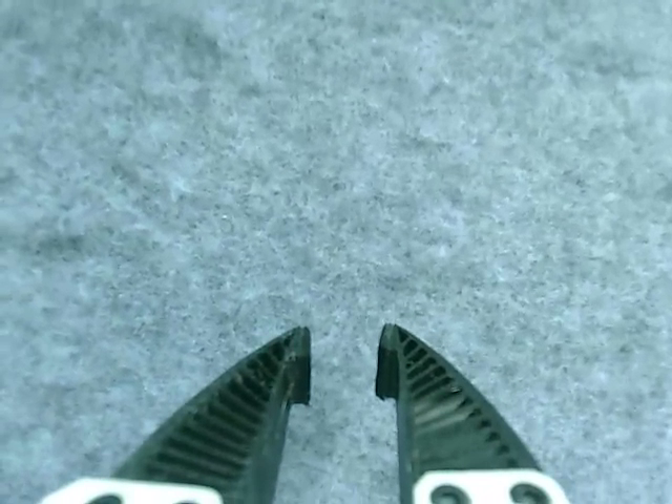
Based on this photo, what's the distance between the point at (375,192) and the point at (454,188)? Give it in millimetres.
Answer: 24 millimetres
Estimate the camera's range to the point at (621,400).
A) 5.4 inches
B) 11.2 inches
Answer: A
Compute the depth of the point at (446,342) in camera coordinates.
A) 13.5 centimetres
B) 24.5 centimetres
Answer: A
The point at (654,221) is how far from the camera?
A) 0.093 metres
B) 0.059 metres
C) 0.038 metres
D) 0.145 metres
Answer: D
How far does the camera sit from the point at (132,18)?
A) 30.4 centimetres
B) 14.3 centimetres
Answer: B
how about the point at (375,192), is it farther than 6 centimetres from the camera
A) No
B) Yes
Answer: B
